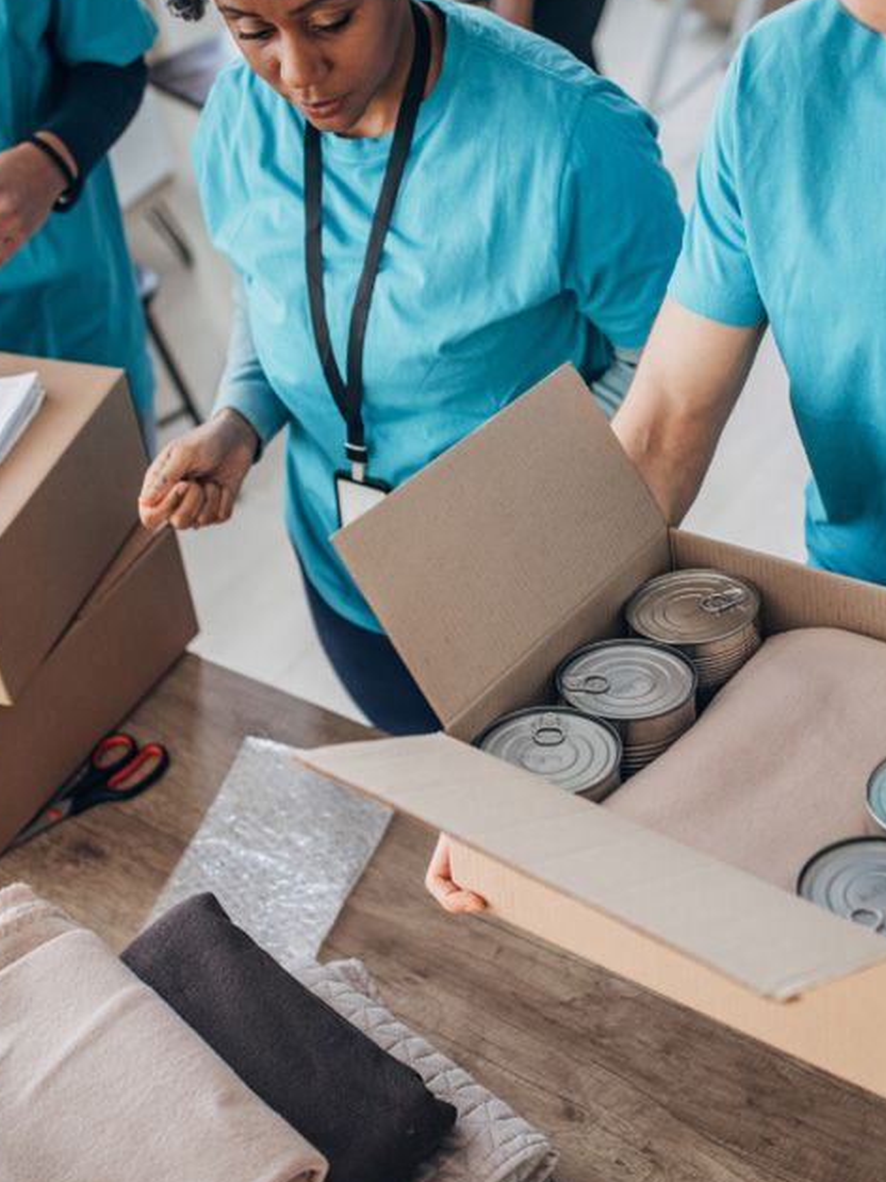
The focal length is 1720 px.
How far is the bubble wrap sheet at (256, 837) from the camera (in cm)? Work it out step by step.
Edges: (253, 736), (151, 920)
Actual size parallel to the image plane ≈ 18.8 cm
Size in pixels = √((253 - 151)² + (920 - 736)²) = 210 px
Depth = focal length × actual size / size in pixels = 1720 × 18.8 / 210 = 154.0 cm
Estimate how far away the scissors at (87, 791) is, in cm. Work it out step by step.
Edges: (20, 844), (131, 734)
Actual size parallel to the image plane ≈ 14.8 cm
Size in pixels = √((131 - 20)² + (844 - 734)²) = 156 px
Depth = focal length × actual size / size in pixels = 1720 × 14.8 / 156 = 163.2 cm
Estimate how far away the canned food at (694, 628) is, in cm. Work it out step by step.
Edges: (652, 578), (748, 660)
Actual size parallel to the image plane ≈ 9.6 cm
Size in pixels = √((748 - 652)² + (660 - 578)²) = 126 px
Depth = focal length × actual size / size in pixels = 1720 × 9.6 / 126 = 131.0 cm
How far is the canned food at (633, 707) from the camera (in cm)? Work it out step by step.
Edges: (577, 650), (662, 754)
Actual size parallel to the image plane ≈ 9.8 cm
Size in pixels = √((662 - 577)² + (754 - 650)²) = 134 px
Depth = focal length × actual size / size in pixels = 1720 × 9.8 / 134 = 125.8 cm
